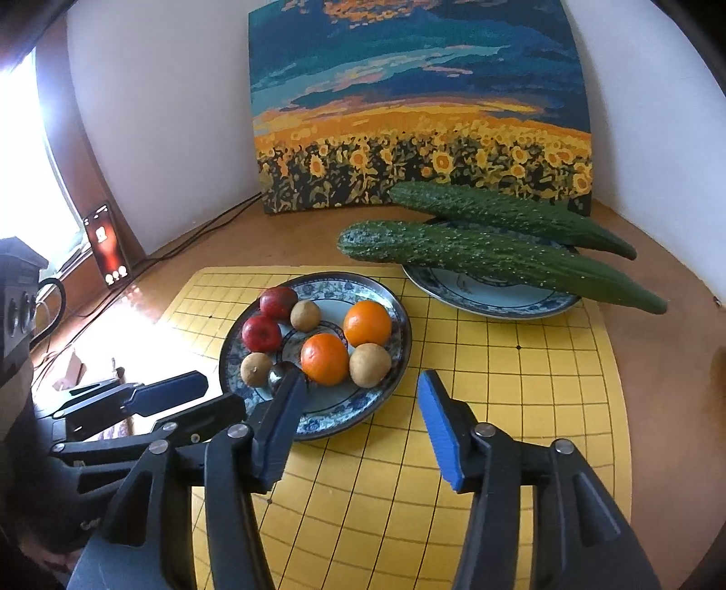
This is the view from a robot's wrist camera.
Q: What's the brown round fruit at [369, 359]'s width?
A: 24 mm
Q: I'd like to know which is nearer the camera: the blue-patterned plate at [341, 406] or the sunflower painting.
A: the blue-patterned plate
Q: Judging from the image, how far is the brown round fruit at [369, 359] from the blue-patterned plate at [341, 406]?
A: 37 mm
